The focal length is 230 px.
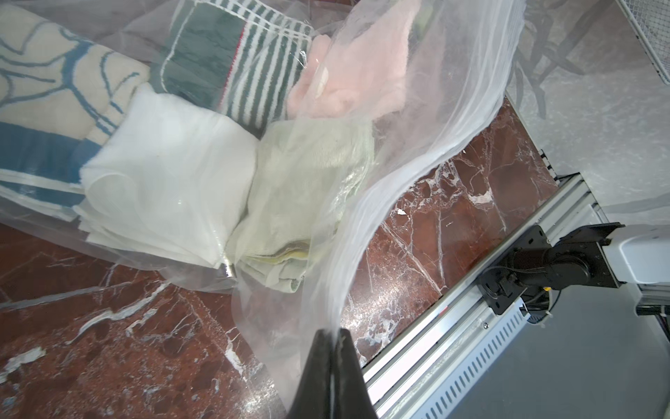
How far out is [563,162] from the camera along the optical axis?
1.918 ft

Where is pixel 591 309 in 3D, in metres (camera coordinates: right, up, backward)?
(0.545, -0.200, -0.493)

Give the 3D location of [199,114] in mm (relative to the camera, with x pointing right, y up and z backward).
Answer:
(-133, 87, -231)

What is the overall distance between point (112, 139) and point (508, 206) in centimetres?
62.9

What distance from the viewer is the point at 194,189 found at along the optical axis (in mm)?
228

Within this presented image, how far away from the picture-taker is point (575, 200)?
0.547m

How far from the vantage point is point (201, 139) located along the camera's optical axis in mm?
230

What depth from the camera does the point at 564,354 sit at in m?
0.449

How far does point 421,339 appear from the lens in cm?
37.4

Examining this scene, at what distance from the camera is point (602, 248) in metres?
0.304

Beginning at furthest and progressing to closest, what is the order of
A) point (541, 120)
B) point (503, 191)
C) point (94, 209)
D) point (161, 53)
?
point (541, 120), point (503, 191), point (161, 53), point (94, 209)

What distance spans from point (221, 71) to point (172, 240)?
188 millimetres

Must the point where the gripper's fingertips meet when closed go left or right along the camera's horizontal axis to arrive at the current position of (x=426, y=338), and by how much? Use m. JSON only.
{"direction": "right", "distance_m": 0.151}

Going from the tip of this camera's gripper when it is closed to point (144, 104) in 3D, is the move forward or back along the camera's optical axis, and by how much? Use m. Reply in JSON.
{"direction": "forward", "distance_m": 0.122}

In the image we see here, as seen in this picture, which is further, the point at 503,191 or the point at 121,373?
the point at 503,191

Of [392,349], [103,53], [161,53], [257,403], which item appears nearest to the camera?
[103,53]

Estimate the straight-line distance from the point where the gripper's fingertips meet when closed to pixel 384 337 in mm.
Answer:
305

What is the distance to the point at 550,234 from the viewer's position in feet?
1.646

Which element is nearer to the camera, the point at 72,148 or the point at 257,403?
the point at 72,148

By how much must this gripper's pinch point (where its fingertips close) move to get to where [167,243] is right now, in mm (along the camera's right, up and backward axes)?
(-163, 18, -135)

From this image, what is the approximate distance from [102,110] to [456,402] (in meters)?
0.587

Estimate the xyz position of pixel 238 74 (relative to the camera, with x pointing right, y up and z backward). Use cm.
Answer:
(-11.3, 14.8, -27.9)

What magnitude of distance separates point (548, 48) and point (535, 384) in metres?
0.651

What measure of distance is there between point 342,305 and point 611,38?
0.718m

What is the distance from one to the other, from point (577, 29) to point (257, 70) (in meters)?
0.649

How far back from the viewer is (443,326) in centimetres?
39.0

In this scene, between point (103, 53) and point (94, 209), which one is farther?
point (103, 53)
